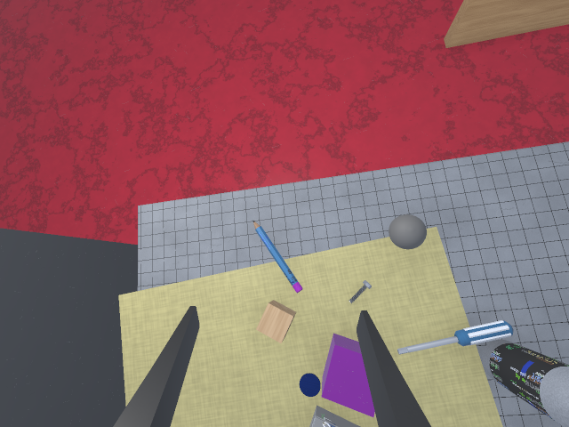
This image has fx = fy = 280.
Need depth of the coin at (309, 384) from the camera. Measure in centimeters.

31.5 centimeters

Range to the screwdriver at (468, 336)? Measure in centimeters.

28.9 centimeters

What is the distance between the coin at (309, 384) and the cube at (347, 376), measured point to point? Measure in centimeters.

6.8 centimeters

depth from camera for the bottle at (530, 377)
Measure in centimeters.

22.9 centimeters

